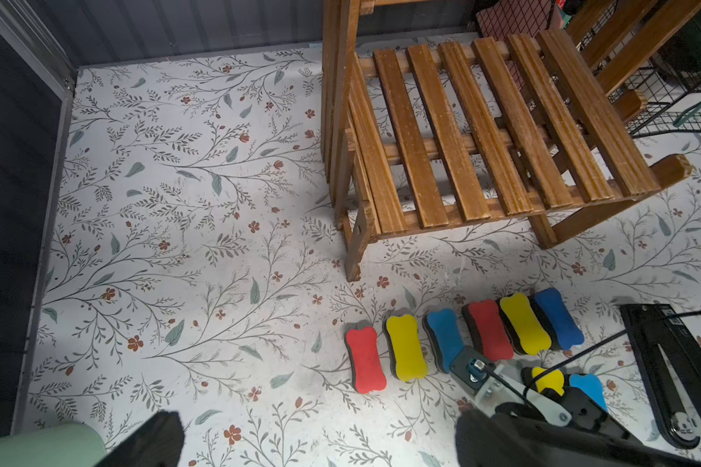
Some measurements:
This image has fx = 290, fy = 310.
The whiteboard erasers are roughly 3.9 centimetres across.
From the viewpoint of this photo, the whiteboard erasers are 35.1 centimetres away.
